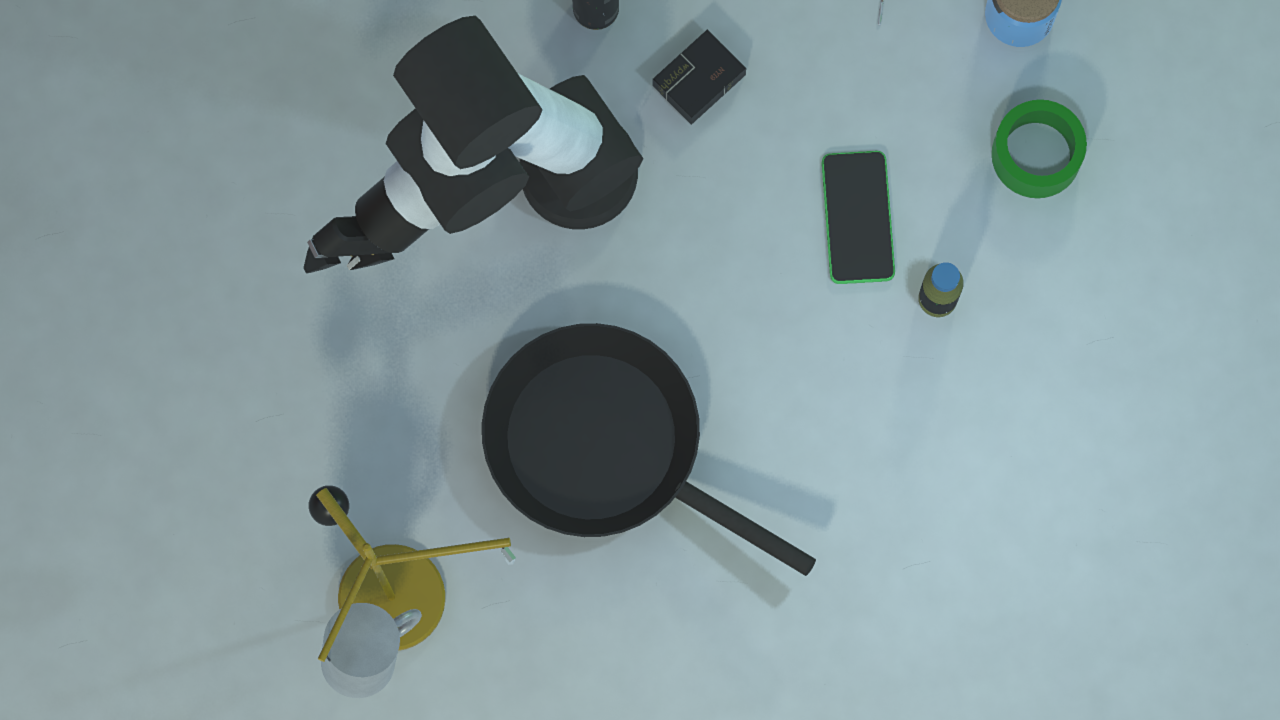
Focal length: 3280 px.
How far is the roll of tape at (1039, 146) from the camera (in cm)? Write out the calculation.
Real span: about 11.1 cm
Edge pixels: (1017, 193), (1059, 104)
Apparent span = sqrt((1059 - 1017)^2 + (193 - 104)^2) = 98 px
Depth = focal length * real span / apparent span = 3280 * 11.1 / 98 = 371.5 cm
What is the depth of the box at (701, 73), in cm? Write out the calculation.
Real span: about 9.1 cm
Edge pixels: (670, 103), (728, 50)
Apparent span = sqrt((728 - 670)^2 + (103 - 50)^2) = 79 px
Depth = focal length * real span / apparent span = 3280 * 9.1 / 79 = 377.8 cm
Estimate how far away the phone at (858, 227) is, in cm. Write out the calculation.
Real span: about 15.0 cm
Edge pixels: (853, 152), (863, 282)
Apparent span = sqrt((863 - 853)^2 + (282 - 152)^2) = 130 px
Depth = focal length * real span / apparent span = 3280 * 15.0 / 130 = 378.5 cm
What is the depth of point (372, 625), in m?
3.357
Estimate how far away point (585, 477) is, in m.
3.633
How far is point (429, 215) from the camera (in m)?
3.331
